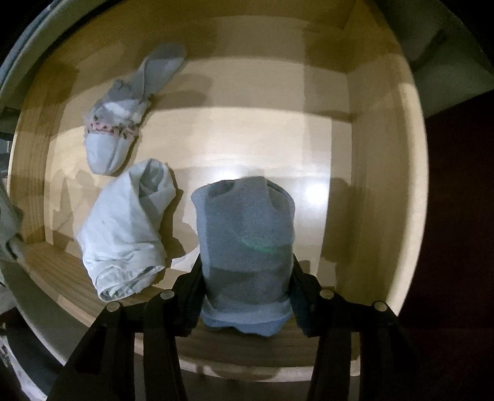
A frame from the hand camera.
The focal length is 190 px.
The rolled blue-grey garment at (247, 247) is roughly 0.04 m across.
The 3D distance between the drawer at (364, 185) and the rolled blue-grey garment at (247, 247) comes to 0.09 m.
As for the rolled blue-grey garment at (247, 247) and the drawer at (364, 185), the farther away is the drawer.
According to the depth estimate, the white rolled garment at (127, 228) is 0.11 m from the camera.
